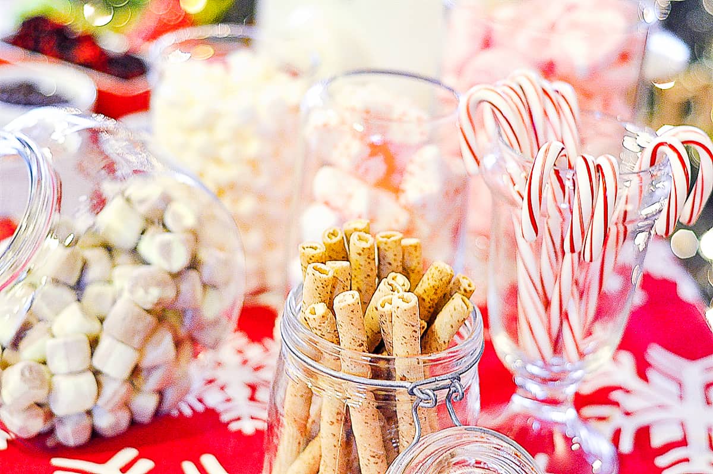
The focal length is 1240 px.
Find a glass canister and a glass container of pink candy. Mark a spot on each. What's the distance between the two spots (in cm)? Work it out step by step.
Glass canister: pixel (236, 131), depth ≈ 89.1 cm
Glass container of pink candy: pixel (382, 160), depth ≈ 85.2 cm
Offset across the image ≈ 10.7 cm
Depth offset = 89.1 - 85.2 = 3.9 cm
Distance = sqrt(offset across the image^2 + depth offset^2) = sqrt(10.7^2 + 3.9^2) = 11.4 cm
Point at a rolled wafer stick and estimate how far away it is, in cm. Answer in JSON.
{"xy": [407, 363], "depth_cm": 64.2}
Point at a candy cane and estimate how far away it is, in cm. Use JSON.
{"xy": [538, 187], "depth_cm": 69.6}
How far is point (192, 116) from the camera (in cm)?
89.5
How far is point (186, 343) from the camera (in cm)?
77.3
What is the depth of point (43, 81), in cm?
117.1
